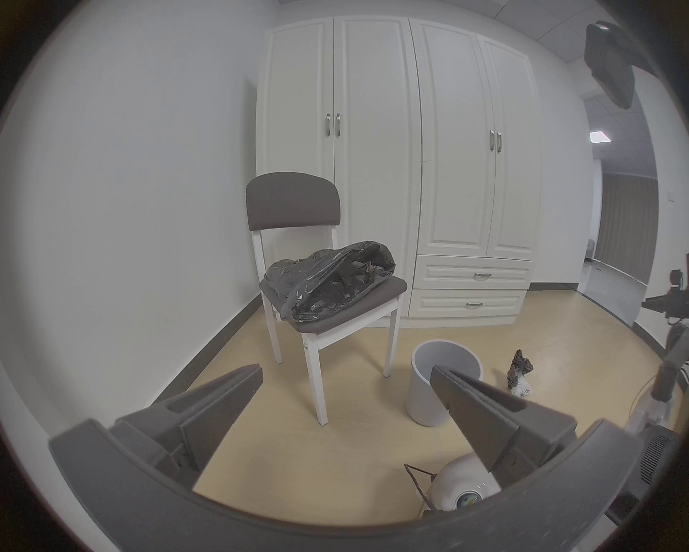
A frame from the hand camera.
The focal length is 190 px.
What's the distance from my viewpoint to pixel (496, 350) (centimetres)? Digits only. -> 78.6
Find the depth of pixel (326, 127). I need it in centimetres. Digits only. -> 70.0
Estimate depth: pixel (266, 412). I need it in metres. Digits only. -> 0.560
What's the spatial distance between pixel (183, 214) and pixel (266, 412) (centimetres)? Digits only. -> 86.4
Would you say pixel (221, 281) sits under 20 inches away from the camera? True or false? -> false
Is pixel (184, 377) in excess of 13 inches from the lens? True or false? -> true
